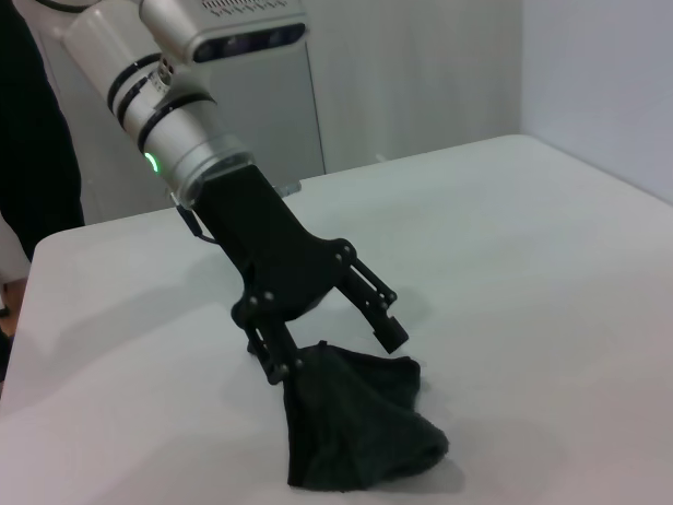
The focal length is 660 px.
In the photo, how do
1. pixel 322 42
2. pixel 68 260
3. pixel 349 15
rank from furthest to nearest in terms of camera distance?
pixel 322 42 > pixel 349 15 > pixel 68 260

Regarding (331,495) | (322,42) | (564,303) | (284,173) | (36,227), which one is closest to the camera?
(331,495)

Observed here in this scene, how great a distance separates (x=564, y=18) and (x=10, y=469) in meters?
0.652

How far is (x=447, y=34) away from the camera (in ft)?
3.900

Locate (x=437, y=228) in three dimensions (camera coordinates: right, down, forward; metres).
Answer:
(0.096, -0.022, 0.627)

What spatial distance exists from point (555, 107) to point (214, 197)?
1.690 ft

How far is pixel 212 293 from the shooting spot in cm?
57.3

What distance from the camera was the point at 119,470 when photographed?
401mm

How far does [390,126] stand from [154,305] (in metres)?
1.130

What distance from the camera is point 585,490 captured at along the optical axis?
0.347 metres

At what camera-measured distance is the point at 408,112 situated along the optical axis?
1466 mm

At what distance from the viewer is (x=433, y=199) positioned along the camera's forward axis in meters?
0.686

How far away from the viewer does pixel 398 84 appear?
148.2 cm

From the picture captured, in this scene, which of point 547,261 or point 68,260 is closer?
point 547,261

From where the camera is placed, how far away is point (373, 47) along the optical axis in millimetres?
1579

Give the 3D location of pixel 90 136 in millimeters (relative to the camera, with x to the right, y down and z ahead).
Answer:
(-716, -339, 1953)

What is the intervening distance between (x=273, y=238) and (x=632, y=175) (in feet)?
1.450

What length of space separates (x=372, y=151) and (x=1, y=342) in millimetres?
1024

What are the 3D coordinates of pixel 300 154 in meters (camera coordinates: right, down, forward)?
(-0.120, -0.332, 2.243)

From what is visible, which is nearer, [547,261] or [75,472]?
[75,472]

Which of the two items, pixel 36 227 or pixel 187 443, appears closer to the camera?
pixel 187 443

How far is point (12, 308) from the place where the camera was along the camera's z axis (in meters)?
2.105

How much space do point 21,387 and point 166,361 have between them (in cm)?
10.3
